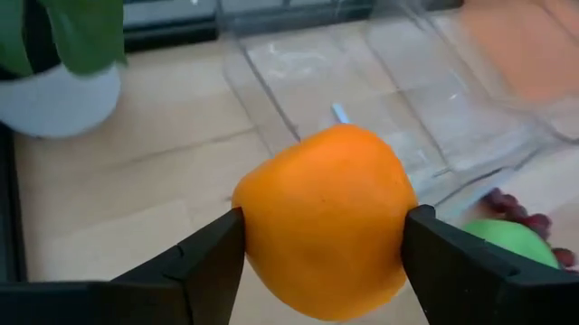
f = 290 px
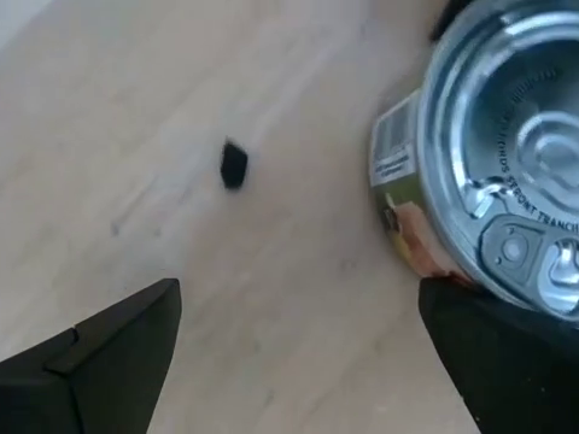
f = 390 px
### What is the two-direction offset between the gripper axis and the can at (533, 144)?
5.0 centimetres right, 4.2 centimetres up.

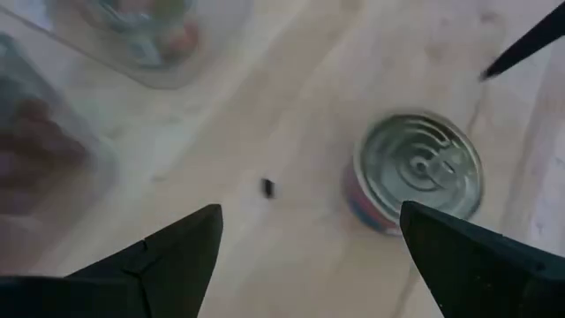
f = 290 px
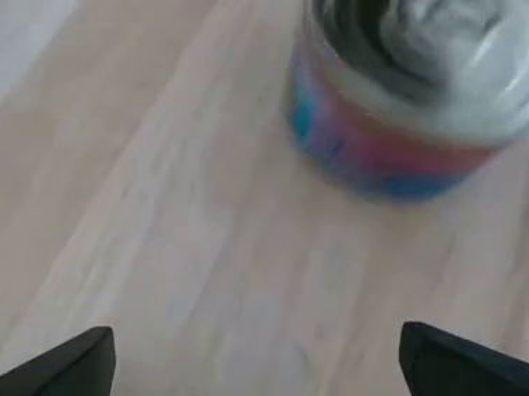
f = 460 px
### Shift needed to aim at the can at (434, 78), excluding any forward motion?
5.2 centimetres right, 6.0 centimetres up.

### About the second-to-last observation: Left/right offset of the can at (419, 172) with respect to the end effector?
7.6 centimetres right.

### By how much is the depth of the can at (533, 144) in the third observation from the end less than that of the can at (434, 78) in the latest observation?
4.2 centimetres.

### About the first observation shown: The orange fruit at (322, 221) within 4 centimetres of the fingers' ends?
Yes.

